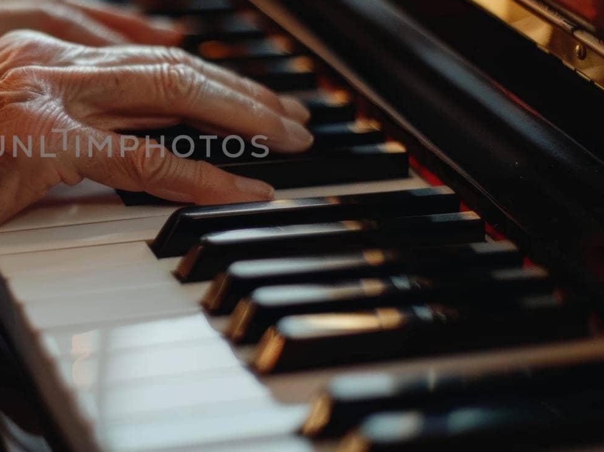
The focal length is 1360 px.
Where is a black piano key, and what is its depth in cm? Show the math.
Pixel: (414, 333)
Edges: (258, 348), (582, 315)
Size in the image = sqrt((582 - 258)^2 + (348 - 315)^2) = 326 px
Real size ≈ 9.0 cm
Distance from the camera = focal length * real size / size in the image = 1360 * 9.0 / 326 = 37.5 cm
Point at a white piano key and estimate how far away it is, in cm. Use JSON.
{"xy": [149, 223], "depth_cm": 42.8}
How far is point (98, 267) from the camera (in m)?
0.404
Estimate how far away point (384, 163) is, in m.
0.457
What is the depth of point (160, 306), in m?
0.387
